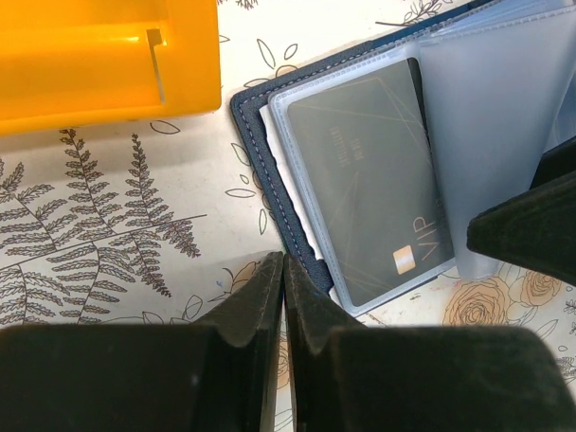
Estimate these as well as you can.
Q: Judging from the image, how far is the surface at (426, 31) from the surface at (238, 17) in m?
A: about 0.070 meters
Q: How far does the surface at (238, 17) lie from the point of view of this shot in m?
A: about 0.128 meters
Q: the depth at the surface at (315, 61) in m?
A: about 0.138 meters
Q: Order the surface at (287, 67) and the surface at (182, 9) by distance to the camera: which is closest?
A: the surface at (182, 9)
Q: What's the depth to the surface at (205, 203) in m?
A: about 0.139 meters
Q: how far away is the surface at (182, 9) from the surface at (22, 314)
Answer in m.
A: about 0.120 meters
